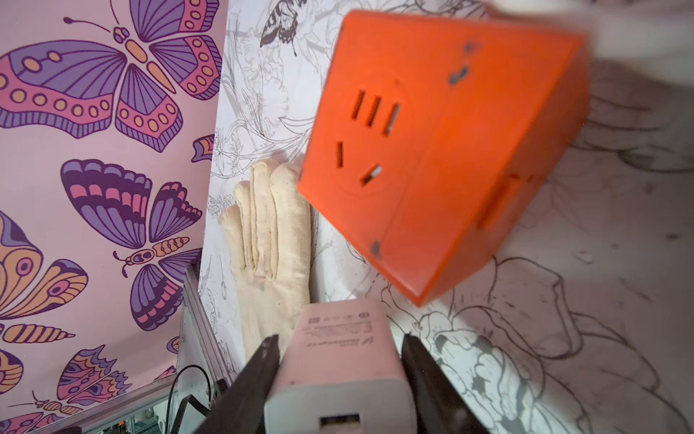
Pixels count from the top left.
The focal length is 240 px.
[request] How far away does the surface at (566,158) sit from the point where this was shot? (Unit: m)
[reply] 0.083 metres
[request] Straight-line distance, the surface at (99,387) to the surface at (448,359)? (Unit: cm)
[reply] 66.8 centimetres
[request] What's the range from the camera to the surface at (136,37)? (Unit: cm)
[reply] 29.8 centimetres
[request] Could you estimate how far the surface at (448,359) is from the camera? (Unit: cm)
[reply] 11.5 centimetres
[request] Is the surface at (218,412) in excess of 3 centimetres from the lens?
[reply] Yes
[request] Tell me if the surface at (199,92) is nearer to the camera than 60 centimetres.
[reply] Yes
